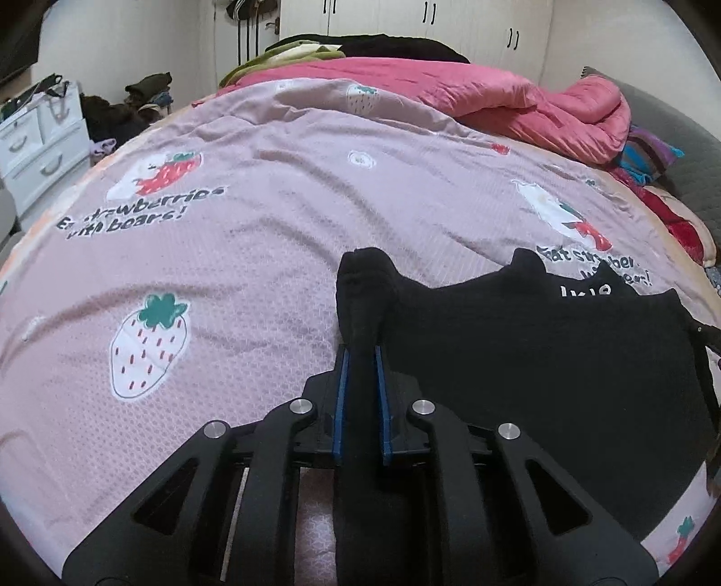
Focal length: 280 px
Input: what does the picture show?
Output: A black two-jaw gripper is at a black garment spread out on a bed with a pale pink strawberry-print cover.
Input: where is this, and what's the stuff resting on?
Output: It's a bedroom, and the main items are on a bed.
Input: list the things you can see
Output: A black garment, a strawberry-print bedspread, a bright pink quilt, a grey headboard, white drawers, white cupboards and a black gripper.
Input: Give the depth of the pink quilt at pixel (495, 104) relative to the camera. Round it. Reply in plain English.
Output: From the lens, the pink quilt at pixel (495, 104) is about 57 centimeters away.
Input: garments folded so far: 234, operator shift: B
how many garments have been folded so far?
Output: 234 garments
